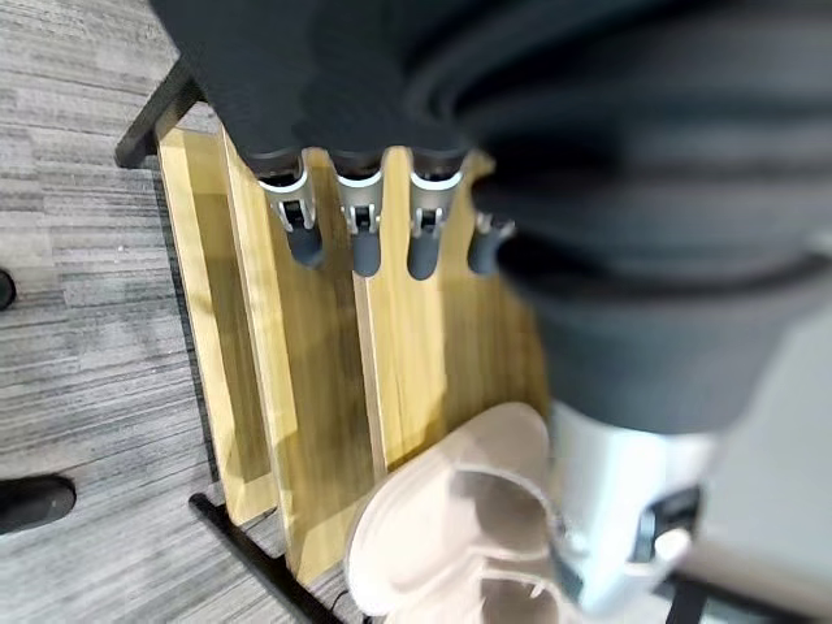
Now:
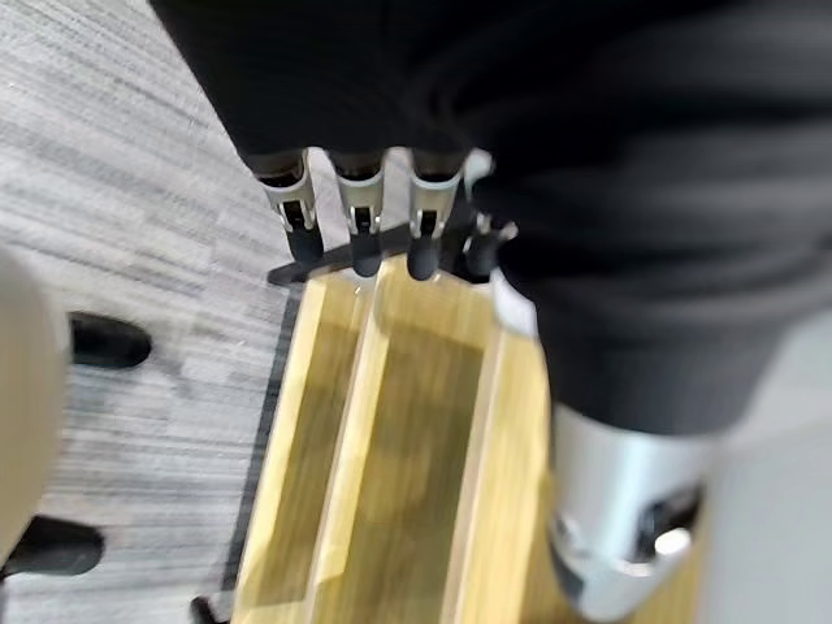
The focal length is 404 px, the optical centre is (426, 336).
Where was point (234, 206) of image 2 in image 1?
[31, 77]
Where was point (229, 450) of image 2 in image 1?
[162, 363]
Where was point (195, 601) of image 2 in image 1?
[192, 498]
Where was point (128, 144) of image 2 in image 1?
out of view
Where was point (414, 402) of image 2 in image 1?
hidden
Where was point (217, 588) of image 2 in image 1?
[209, 481]
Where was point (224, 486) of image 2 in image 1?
[173, 397]
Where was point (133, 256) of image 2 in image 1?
out of view
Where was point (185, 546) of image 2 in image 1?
[160, 460]
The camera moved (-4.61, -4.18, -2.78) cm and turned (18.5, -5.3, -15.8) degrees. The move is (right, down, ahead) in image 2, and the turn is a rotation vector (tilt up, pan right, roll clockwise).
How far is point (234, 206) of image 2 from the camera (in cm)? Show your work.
Same point in image 1: (31, 77)
Lens distortion: too large to triangulate
Depth ≈ 59.7 cm
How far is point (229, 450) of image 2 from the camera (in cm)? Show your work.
Same point in image 1: (162, 363)
Lens distortion: small
Corrected for the turn = (162, 363) rotated by (-18.5, 5.3, 15.8) degrees = (187, 424)
Disparity in x = 187 - 229 = -42 px
Pixels from centre = 187 - 426 = -239 px
Depth = (focal length · move right - pixels from centre · move ahead) / disparity = (404 · (-4.61) - (-239) · (-2.78)) / (-42) = (-1862.44 - 664.42) / (-42) = -2526.86 / (-42) = 60.2 cm
